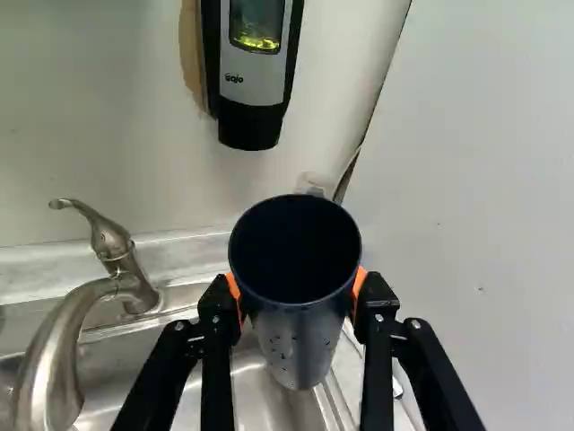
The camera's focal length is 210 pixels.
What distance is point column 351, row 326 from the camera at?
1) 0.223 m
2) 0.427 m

2) 0.427 m

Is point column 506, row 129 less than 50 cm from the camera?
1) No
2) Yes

2) Yes

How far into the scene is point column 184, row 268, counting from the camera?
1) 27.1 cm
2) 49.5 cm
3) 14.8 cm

2) 49.5 cm

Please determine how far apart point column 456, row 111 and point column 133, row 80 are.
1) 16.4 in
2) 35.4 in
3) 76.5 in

1) 16.4 in

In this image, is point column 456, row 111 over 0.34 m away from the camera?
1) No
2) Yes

1) No

